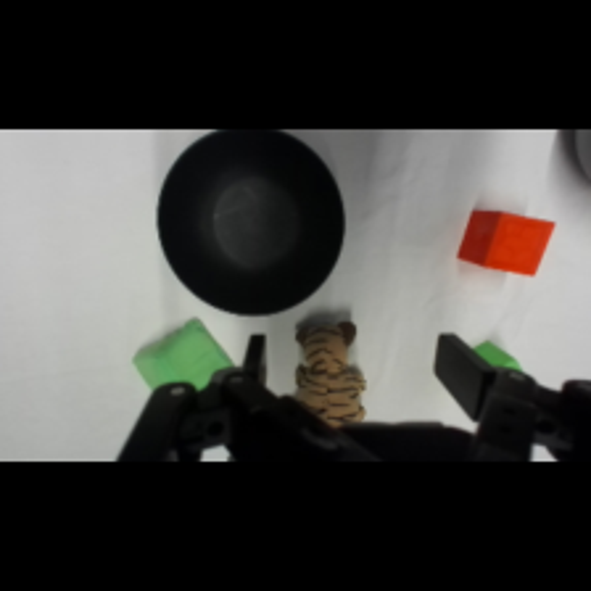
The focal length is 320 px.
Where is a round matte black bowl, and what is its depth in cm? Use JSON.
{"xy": [251, 222], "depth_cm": 35.7}
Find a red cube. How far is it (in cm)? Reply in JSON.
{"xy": [497, 241], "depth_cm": 31.6}
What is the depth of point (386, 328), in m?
0.39
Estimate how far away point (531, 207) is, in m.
0.35
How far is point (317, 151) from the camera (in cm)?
34.0
